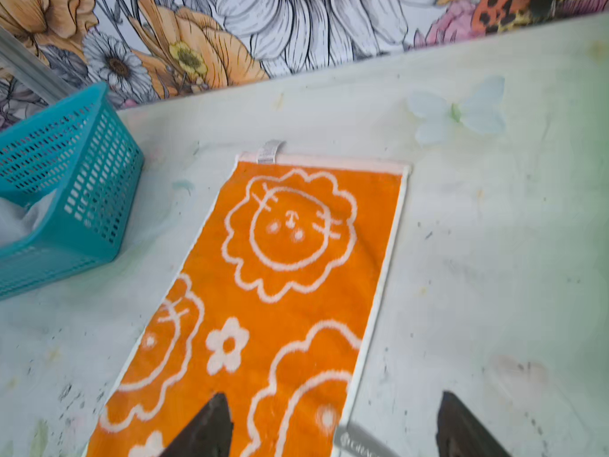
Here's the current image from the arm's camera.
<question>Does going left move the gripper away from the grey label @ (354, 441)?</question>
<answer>yes</answer>
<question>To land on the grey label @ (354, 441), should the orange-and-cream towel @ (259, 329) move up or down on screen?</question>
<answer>down</answer>
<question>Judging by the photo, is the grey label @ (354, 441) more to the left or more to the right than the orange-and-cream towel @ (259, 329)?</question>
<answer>right</answer>
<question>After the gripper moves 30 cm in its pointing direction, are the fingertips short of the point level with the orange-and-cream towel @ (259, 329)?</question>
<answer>no</answer>
